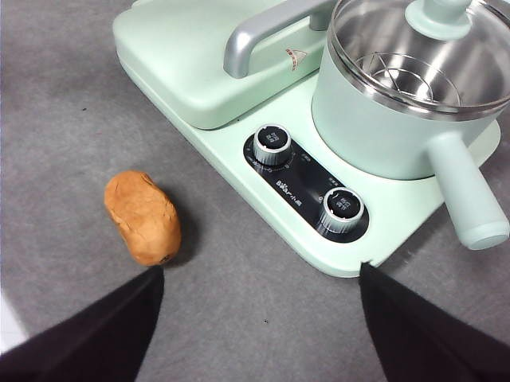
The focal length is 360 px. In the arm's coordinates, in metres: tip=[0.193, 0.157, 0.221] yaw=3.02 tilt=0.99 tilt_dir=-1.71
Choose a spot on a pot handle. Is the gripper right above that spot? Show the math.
Pot handle: at (480, 222)
Where the gripper would land: (255, 373)
Offset right in the picture: about 0.143 m
Offset up in the picture: about 0.071 m
Picture right, in the arm's axes = (cos(yaw), sin(yaw)) = (cos(3.02), sin(3.02)) = (-0.993, 0.121)
Picture up, in the arm's axes = (-sin(yaw), cos(yaw)) = (-0.121, -0.993)
Move = offset right * picture right + offset up * picture up = 0.143 * (-0.993, 0.121) + 0.071 * (-0.121, -0.993) = (-0.151, -0.053) m
New position = tip + move = (0.193, 0.157) + (-0.151, -0.053) = (0.042, 0.104) m
Distance to move = sqrt((-0.151)^2 + (-0.053)^2) = 0.160 m
Lined up (within 0.02 m)? 0.160 >= 0.02, so no
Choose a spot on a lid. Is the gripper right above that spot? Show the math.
Lid: at (170, 41)
Where the gripper would land: (255, 373)
Offset right in the picture: about -0.087 m
Offset up in the picture: about 0.274 m
Picture right, in the arm's axes = (cos(yaw), sin(yaw)) = (cos(3.02), sin(3.02)) = (-0.993, 0.121)
Picture up, in the arm's axes = (-sin(yaw), cos(yaw)) = (-0.121, -0.993)
Move = offset right * picture right + offset up * picture up = -0.087 * (-0.993, 0.121) + 0.274 * (-0.121, -0.993) = (0.053, -0.283) m
New position = tip + move = (0.193, 0.157) + (0.053, -0.283) = (0.246, -0.126) m
Distance to move = sqrt(0.053^2 + (-0.283)^2) = 0.288 m
Lined up (within 0.02 m)? 0.288 >= 0.02, so no
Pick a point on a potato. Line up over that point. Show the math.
Potato: at (144, 214)
Where the gripper would land: (255, 373)
Offset right in the picture: about -0.095 m
Offset up in the picture: about 0.112 m
Picture right, in the arm's axes = (cos(yaw), sin(yaw)) = (cos(3.02), sin(3.02)) = (-0.993, 0.121)
Picture up, in the arm's axes = (-sin(yaw), cos(yaw)) = (-0.121, -0.993)
Move = offset right * picture right + offset up * picture up = -0.095 * (-0.993, 0.121) + 0.112 * (-0.121, -0.993) = (0.081, -0.123) m
New position = tip + move = (0.193, 0.157) + (0.081, -0.123) = (0.274, 0.034) m
Distance to move = sqrt(0.081^2 + (-0.123)^2) = 0.147 m
Lined up already (within 0.02 m)? 0.147 >= 0.02, so no
